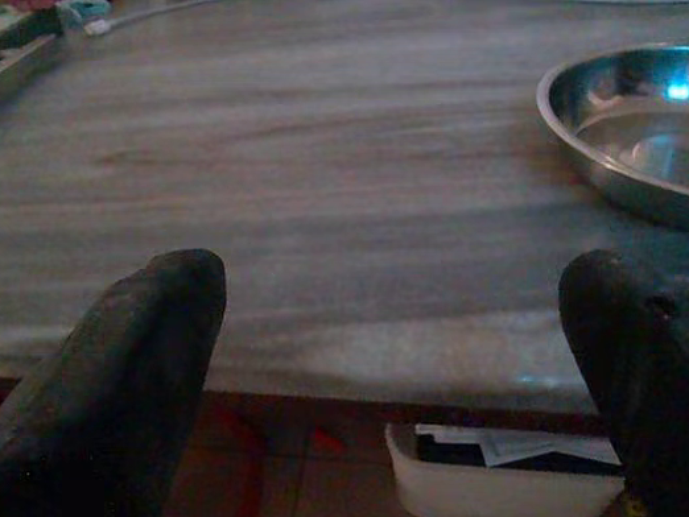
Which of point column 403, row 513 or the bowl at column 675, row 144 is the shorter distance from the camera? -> Should be the bowl at column 675, row 144.
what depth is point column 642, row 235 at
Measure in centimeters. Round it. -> Around 19 cm.
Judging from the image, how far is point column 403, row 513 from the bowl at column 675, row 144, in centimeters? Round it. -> Estimated: 70 cm.
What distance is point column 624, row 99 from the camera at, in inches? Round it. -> Estimated at 10 in.
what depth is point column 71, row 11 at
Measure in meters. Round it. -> I'd estimate 0.43 m.
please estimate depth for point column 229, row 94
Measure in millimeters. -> 312 mm or so.
